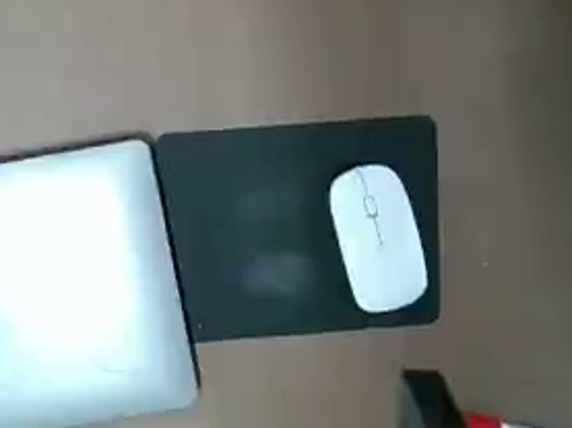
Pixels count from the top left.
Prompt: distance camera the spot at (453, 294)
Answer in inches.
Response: 25.1 in

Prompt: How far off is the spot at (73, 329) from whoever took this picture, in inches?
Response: 23.7 in

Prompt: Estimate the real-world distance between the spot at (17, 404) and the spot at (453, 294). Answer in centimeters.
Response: 34.4 cm

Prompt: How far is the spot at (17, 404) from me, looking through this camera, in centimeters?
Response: 61.4 cm

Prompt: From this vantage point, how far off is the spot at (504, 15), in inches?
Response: 22.9 in

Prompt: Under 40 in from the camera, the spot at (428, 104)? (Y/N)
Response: Y

